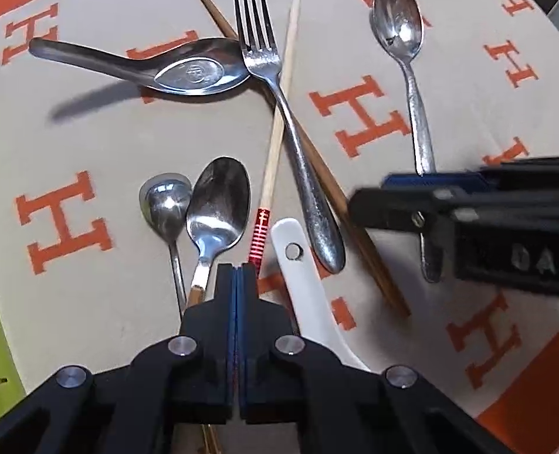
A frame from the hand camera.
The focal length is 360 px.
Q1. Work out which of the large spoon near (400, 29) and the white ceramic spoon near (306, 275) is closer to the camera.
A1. white ceramic spoon

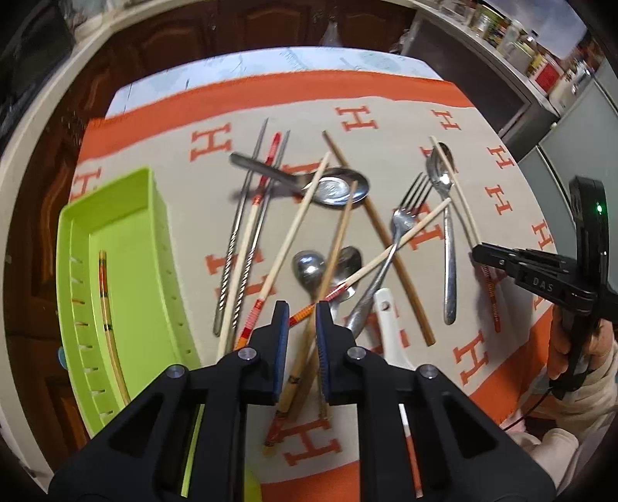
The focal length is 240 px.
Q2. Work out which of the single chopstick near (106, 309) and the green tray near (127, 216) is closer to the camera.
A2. single chopstick

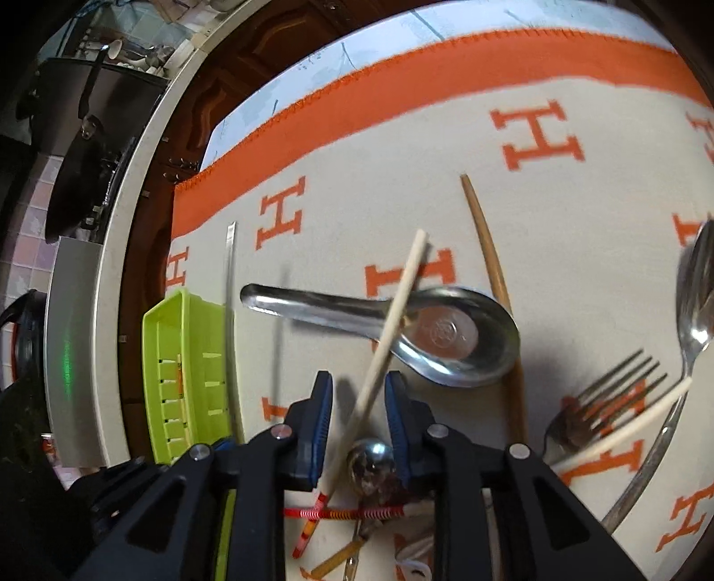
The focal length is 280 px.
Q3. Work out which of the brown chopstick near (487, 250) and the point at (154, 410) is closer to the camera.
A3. brown chopstick near (487, 250)

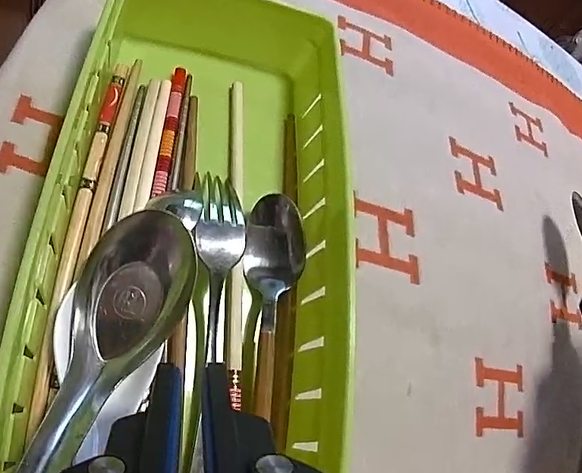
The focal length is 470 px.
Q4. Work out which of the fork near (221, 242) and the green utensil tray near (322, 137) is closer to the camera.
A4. fork

